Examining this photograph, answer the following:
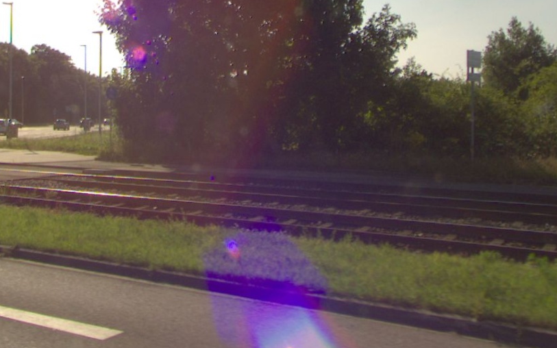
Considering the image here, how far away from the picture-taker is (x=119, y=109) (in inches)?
1154

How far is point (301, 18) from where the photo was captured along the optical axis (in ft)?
77.1

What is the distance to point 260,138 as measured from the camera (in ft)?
85.9

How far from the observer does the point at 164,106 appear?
27578 millimetres

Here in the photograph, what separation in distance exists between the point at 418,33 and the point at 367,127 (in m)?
3.80

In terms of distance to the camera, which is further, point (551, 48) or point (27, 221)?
point (551, 48)

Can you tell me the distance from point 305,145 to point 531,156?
7598 mm

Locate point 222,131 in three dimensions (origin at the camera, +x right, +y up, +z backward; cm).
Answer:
(-222, 157, -2640)

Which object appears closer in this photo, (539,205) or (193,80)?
(539,205)

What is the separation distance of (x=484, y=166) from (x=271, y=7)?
28.7ft

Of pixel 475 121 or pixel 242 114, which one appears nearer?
pixel 475 121

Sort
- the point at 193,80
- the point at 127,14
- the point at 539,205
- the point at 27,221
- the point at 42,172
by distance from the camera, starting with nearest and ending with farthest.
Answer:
the point at 27,221 → the point at 539,205 → the point at 42,172 → the point at 127,14 → the point at 193,80

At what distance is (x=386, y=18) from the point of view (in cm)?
2440

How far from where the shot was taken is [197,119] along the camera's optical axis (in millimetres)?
28088

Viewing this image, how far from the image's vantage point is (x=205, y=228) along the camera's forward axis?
11.2 metres

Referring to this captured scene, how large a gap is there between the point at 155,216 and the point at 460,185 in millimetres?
10206

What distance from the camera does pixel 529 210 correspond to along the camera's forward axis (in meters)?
13.9

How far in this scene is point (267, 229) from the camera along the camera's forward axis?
428 inches

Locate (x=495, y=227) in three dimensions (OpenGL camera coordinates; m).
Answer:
(3.51, -0.81, -11.91)

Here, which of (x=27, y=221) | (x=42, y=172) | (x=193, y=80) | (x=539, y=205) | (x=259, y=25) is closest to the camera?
(x=27, y=221)

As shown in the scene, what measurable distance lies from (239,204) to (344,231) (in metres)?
4.38

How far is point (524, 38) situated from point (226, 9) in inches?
2159

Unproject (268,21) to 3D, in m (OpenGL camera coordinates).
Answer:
(-0.38, 5.27, -24.04)
